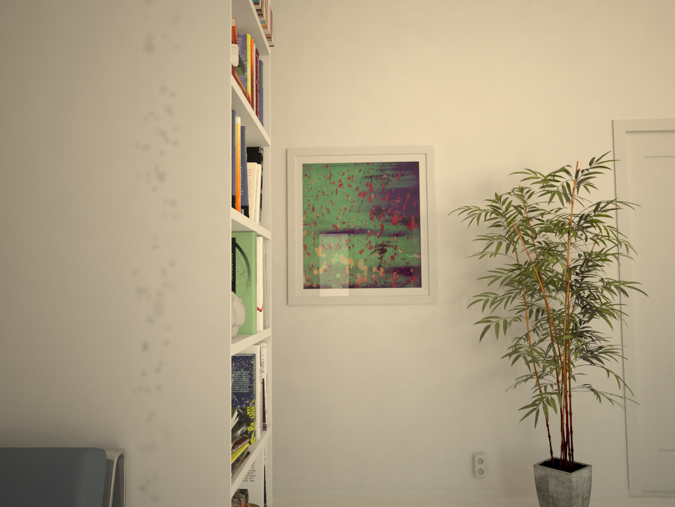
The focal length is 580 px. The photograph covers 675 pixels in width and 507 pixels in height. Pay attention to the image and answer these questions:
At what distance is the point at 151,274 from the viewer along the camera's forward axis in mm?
1509

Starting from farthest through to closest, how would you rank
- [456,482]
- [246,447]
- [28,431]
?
[456,482] → [246,447] → [28,431]

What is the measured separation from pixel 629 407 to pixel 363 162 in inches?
76.6

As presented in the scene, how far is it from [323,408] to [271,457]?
1062 mm

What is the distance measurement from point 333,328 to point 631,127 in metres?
1.98

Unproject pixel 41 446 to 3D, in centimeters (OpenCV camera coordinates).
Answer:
(-75, 50, 149)

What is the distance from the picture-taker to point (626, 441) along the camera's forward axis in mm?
3123

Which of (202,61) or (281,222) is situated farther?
(281,222)

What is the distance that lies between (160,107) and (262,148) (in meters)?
0.69

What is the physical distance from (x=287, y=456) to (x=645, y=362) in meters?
2.01

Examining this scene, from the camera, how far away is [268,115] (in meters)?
2.24

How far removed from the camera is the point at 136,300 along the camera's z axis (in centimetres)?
151

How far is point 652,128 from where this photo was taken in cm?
322

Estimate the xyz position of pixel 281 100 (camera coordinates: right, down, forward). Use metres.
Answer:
(-0.32, -0.84, 3.32)

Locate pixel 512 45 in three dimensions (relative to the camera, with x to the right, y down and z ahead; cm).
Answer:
(98, -114, 329)

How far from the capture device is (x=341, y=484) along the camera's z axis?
3.16 m

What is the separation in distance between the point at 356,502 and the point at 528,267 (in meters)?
1.52

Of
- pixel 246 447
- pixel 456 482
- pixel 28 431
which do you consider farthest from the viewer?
pixel 456 482

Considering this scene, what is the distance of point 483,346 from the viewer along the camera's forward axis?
318 cm

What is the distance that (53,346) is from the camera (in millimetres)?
1506

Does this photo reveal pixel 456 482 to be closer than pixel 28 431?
No

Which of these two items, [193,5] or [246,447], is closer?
[193,5]

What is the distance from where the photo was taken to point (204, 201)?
1.52 meters
